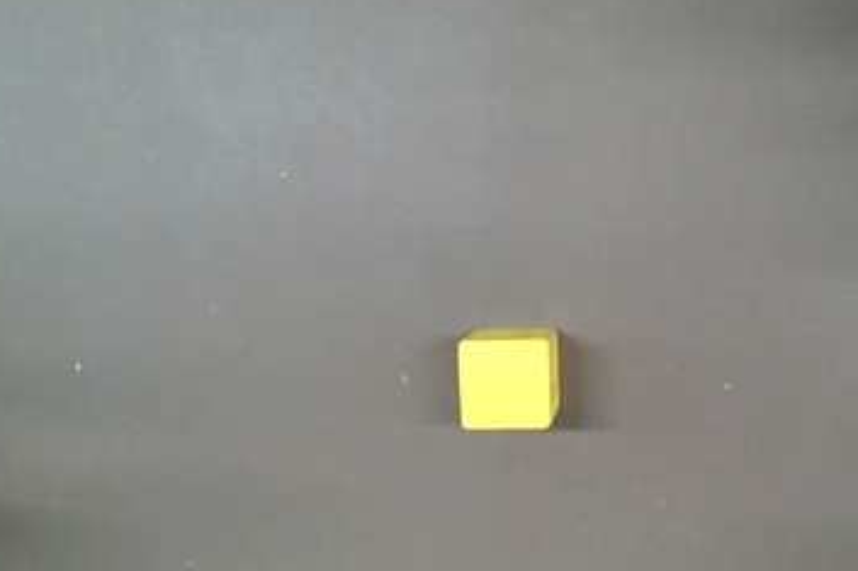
**Question:** check: width of the yellow block < 2 centimetres? Format: JSON
**Answer:** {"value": false}

**Question:** What depth does the camera see the yellow block at? In centimetres, please. Format: JSON
**Answer:** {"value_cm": 51.1}

